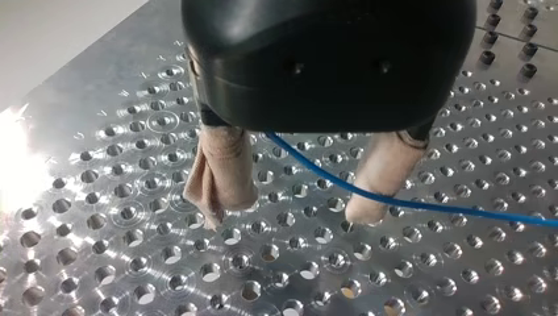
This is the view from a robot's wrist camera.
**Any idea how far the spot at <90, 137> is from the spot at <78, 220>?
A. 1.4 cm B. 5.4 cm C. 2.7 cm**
B. 5.4 cm

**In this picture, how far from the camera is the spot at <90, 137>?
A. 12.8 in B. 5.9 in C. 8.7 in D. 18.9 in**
C. 8.7 in

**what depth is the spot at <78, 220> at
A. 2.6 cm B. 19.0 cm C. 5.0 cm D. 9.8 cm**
B. 19.0 cm

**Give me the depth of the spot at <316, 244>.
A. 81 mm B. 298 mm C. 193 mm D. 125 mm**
C. 193 mm

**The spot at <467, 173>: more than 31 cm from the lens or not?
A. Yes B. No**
B. No

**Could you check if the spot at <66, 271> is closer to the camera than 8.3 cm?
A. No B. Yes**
A. No

